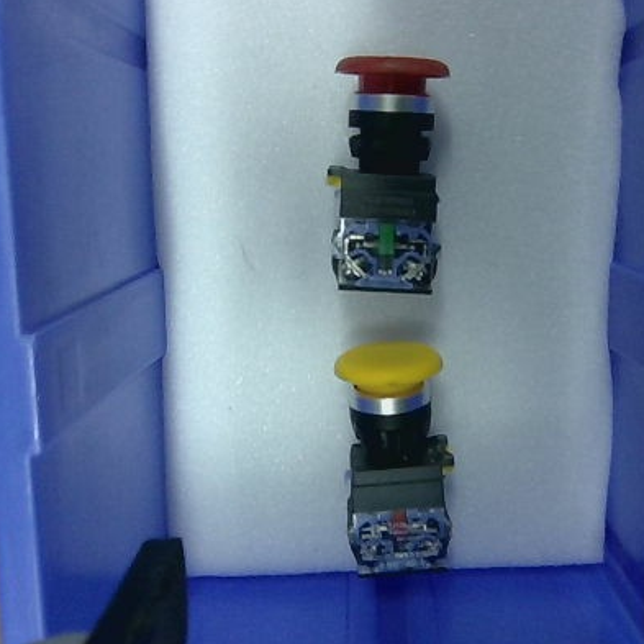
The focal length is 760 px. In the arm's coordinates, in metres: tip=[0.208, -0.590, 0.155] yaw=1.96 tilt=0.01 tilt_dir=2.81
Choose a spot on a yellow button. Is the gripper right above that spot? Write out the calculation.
Yellow button: at (387, 369)
Where the gripper would land: (401, 418)
Offset right in the picture ~ -0.005 m
Offset up in the picture ~ 0.017 m
Picture right, in the arm's axes = (cos(yaw), sin(yaw)) = (cos(1.96), sin(1.96)) = (-0.379, 0.925)
Picture up, in the arm's axes = (-sin(yaw), cos(yaw)) = (-0.925, -0.379)
Move = offset right * picture right + offset up * picture up = -0.005 * (-0.379, 0.925) + 0.017 * (-0.925, -0.379) = (-0.014, -0.011) m
Target = tip + move = (0.208, -0.590) + (-0.014, -0.011) = (0.194, -0.601) m
Length of the move = sqrt((-0.014)**2 + (-0.011)**2) = 0.018 m
Lined up (within 0.02 m)? 0.018 < 0.02, so yes
